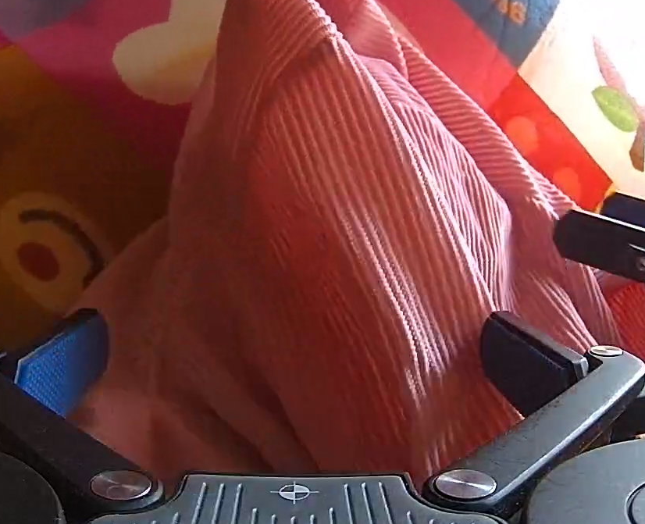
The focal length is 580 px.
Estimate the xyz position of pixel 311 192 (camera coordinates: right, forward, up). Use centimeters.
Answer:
(-0.3, 14.1, 1.7)

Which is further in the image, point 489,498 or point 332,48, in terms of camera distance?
point 332,48

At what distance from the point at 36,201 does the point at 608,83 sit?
1.157ft

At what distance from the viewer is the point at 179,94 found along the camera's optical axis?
26.5cm

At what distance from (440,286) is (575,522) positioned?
86 mm

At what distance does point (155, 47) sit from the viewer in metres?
0.267

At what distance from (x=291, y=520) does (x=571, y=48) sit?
0.367m

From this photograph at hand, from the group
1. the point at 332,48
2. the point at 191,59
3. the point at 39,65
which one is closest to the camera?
the point at 332,48

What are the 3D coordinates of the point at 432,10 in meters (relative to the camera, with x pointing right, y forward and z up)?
(0.065, 0.306, 0.141)

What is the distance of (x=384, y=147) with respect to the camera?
0.469 ft

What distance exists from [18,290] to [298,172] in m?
0.103

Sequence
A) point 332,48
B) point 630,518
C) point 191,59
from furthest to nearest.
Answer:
1. point 191,59
2. point 332,48
3. point 630,518

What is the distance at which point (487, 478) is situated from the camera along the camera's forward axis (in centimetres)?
6.9

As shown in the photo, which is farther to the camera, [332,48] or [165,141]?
[165,141]

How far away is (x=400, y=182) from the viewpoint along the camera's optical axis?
5.58 inches

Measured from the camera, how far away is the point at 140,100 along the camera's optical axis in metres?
0.254

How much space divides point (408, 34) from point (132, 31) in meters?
0.148

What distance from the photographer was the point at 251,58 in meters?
0.155

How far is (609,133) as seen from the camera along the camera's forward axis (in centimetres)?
34.3

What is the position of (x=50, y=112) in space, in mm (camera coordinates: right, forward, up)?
(-115, 221, 61)

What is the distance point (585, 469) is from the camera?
0.217 feet

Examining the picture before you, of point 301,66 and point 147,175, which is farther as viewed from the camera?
point 147,175

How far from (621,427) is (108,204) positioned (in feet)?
0.617
